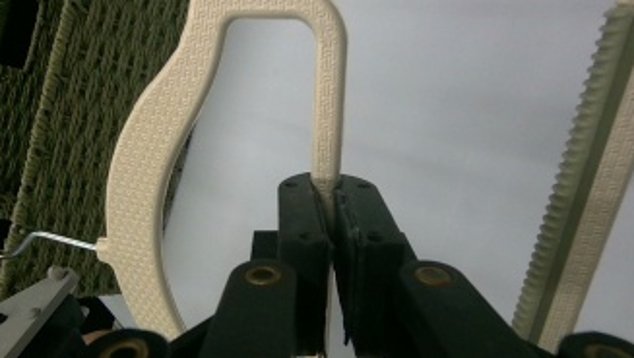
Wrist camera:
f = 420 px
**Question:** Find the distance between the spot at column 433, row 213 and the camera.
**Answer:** 217 mm

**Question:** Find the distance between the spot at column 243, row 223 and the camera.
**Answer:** 307 mm

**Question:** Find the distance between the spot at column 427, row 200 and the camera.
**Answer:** 220 mm

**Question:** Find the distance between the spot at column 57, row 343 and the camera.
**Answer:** 153 mm

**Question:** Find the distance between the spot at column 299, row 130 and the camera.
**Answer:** 282 mm

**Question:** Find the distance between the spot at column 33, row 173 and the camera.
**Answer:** 276 mm

